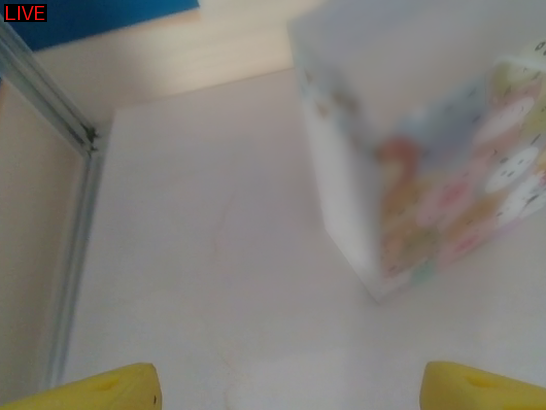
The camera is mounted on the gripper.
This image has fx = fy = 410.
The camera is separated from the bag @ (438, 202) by 28.6 cm.
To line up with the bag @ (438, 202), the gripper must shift right.
